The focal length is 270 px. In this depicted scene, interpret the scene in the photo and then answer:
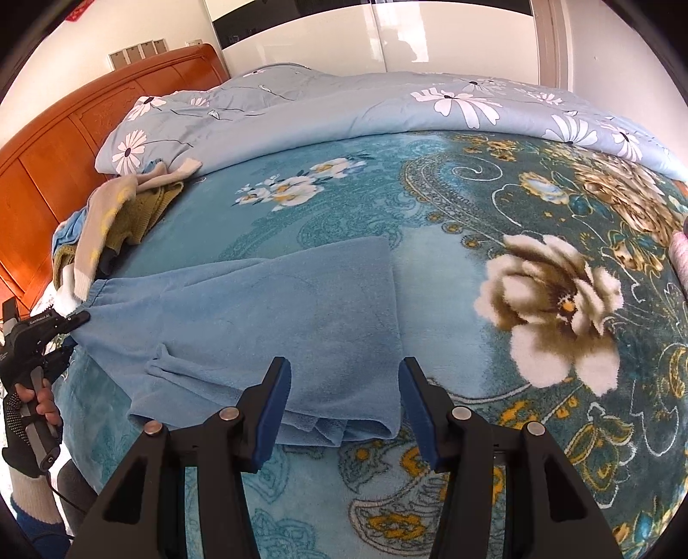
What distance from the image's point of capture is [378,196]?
30.6cm

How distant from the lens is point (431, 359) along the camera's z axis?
0.165 meters

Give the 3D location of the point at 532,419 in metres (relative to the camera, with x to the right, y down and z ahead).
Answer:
(0.118, 0.076, 0.118)

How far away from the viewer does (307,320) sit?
7.05 inches

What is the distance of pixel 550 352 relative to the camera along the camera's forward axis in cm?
14.0

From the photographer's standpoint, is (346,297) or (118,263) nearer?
(346,297)

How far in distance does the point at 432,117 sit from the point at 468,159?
0.150 metres

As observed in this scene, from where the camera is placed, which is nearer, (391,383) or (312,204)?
(391,383)

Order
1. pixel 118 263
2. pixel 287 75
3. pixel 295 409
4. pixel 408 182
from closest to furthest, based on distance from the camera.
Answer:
pixel 295 409 < pixel 408 182 < pixel 118 263 < pixel 287 75

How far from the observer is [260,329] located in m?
0.186

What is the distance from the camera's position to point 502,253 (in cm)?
20.5

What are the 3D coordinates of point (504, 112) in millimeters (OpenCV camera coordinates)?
(316, -358, 348)

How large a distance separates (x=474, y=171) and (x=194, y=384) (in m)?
0.403

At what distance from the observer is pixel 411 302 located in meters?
0.198

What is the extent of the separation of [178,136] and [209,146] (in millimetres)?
181

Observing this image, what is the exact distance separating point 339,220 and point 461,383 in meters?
0.215

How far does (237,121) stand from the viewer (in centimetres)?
66.9
